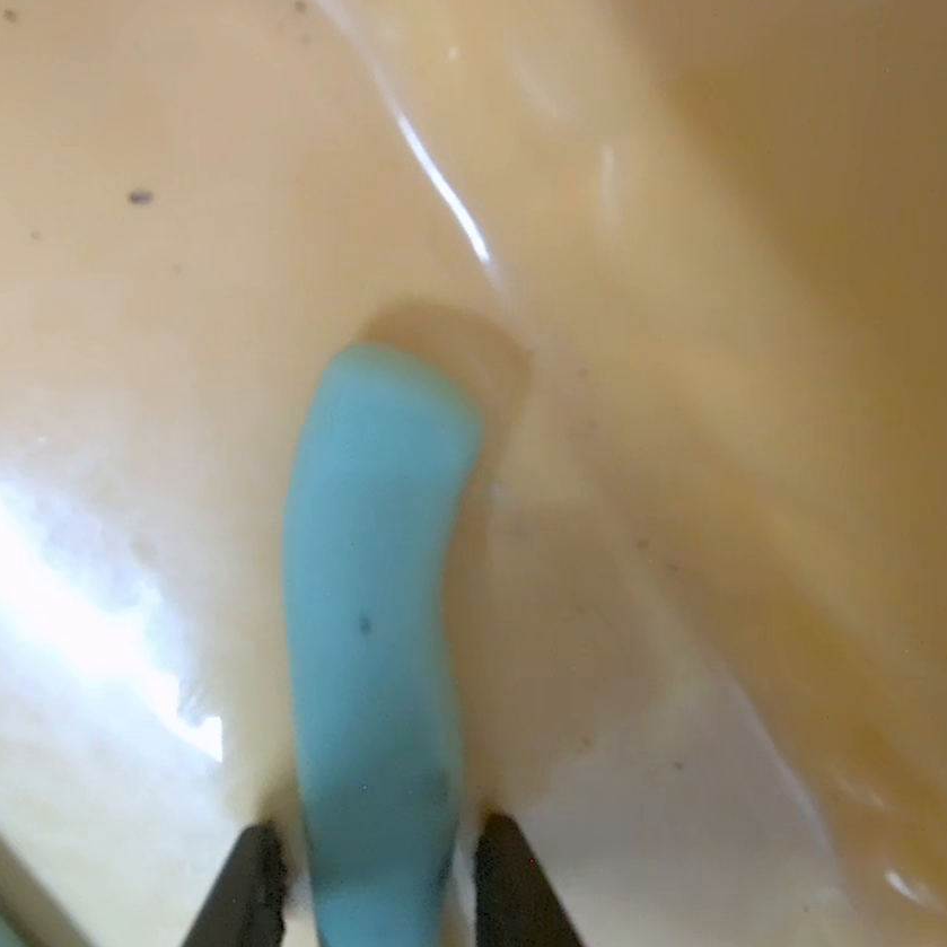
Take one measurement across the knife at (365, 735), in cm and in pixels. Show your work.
True size ≈ 1.9 cm
Endpoints: (295, 735), (462, 736)
Apparent size = √((462 - 295)² + (736 - 735)²) = 167 px
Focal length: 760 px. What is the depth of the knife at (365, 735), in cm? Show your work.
Depth = focal length × true size / apparent size = 760 × 1.9 / 167 = 8.6 cm
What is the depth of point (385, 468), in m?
0.079
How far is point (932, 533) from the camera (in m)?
0.087
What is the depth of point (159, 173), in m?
0.078
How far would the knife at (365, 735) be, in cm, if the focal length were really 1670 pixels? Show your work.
Depth = focal length × true size / apparent size = 1670 × 1.9 / 167 = 19.0 cm
